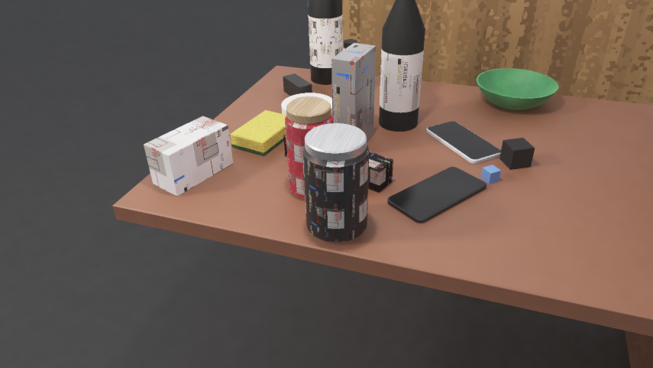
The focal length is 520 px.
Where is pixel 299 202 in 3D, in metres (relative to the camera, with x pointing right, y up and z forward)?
(-0.042, -0.029, 0.811)

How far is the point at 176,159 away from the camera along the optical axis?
2.644ft

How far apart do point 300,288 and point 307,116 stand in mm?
913

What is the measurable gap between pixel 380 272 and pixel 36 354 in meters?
1.118

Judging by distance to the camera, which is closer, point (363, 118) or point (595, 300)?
point (595, 300)

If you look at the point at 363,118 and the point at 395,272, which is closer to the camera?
the point at 395,272

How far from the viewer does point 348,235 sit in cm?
71.6

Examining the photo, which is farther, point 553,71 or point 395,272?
point 553,71

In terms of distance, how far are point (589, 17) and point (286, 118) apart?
3.208 feet

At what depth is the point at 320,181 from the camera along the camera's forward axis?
671 mm

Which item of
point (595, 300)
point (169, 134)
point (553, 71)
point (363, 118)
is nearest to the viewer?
point (595, 300)

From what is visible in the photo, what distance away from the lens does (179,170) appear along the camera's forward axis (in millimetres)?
818

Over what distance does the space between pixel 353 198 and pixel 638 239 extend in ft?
1.306

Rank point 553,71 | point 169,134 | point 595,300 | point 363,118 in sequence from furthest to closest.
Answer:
point 553,71
point 363,118
point 169,134
point 595,300

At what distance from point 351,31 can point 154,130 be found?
1266 mm

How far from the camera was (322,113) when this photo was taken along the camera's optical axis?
74.1 centimetres

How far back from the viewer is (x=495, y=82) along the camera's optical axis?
1.138m

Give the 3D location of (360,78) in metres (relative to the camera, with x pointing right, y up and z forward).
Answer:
(0.056, 0.175, 0.865)

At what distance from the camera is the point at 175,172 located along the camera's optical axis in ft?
2.663

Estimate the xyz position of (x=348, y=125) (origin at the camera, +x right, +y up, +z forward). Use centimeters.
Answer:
(3.0, 7.8, 70.4)

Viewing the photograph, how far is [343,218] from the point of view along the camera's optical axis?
69.8 cm

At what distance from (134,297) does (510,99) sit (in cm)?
117.1

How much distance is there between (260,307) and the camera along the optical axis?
1.489 meters
